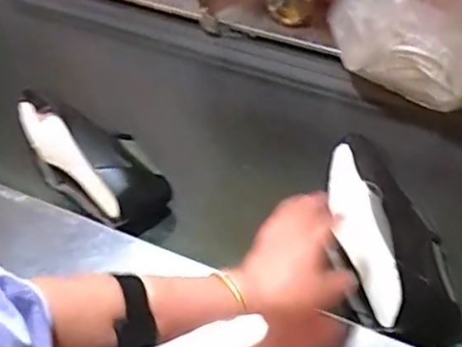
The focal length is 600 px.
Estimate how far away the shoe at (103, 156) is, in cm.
82.2
